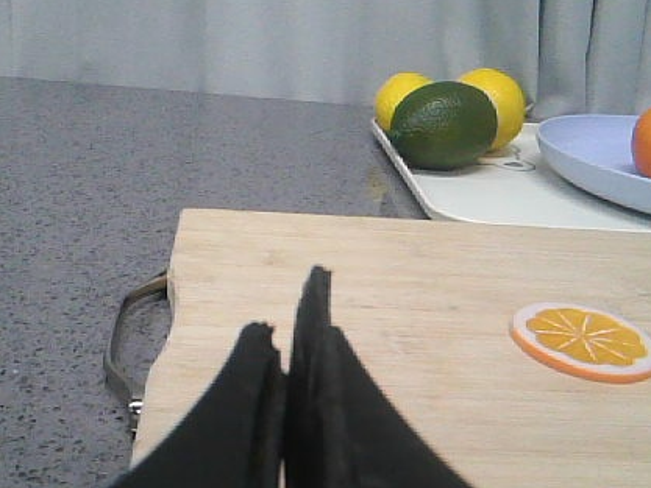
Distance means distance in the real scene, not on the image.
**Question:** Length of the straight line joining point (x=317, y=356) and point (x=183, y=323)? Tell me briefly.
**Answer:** Straight-line distance, point (x=317, y=356) to point (x=183, y=323): 20.2 centimeters.

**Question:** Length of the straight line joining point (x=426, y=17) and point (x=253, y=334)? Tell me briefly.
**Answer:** Straight-line distance, point (x=426, y=17) to point (x=253, y=334): 69.7 centimeters.

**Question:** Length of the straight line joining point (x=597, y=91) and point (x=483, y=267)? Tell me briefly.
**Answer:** Straight-line distance, point (x=597, y=91) to point (x=483, y=267): 50.7 centimeters.

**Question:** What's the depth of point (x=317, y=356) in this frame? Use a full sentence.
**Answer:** The camera is separated from point (x=317, y=356) by 10.8 centimeters.

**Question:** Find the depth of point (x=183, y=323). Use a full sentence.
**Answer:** The distance between the lens and point (x=183, y=323) is 30.2 centimeters.

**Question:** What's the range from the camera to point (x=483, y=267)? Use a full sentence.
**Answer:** From the viewpoint of this photo, point (x=483, y=267) is 38.4 centimeters away.

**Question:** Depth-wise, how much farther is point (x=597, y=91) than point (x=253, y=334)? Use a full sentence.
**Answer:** Point (x=597, y=91) sits deeper in the scene than point (x=253, y=334), by 69.3 centimeters.

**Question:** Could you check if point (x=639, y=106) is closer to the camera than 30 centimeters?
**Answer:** No.

